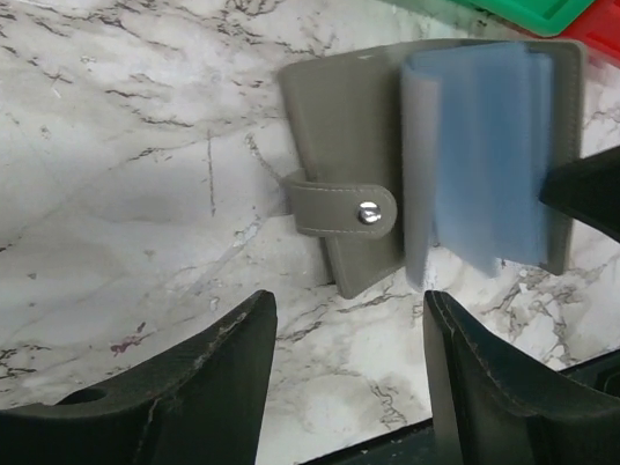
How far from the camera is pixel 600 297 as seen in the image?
0.388 metres

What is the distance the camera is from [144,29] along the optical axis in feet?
0.582

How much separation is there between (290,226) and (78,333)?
0.089m

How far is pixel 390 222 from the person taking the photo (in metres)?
0.198

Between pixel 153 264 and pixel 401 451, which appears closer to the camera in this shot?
pixel 153 264

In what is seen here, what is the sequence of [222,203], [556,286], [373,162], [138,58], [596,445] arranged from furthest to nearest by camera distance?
[556,286], [373,162], [222,203], [138,58], [596,445]

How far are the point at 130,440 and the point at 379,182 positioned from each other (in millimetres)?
180

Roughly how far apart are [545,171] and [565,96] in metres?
0.031

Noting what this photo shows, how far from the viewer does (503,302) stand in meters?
0.314

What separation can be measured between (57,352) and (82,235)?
1.60 inches

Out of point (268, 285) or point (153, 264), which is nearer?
point (153, 264)

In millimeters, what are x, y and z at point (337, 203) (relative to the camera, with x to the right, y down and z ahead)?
(11, -11, 197)

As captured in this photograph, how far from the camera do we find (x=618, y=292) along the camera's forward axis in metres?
0.402

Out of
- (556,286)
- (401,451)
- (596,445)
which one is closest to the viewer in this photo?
(596,445)

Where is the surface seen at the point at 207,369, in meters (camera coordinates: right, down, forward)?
(-0.018, 0.024, 0.090)

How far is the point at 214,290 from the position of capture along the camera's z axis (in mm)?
206

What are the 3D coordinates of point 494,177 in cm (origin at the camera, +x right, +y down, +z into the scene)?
(7.7, -2.3, 20.1)

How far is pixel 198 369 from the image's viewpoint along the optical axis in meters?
0.089

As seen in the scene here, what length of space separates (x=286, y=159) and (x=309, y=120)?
0.019 metres

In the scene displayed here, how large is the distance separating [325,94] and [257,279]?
83mm

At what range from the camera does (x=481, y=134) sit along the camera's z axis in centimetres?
19.6

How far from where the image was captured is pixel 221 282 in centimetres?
20.7
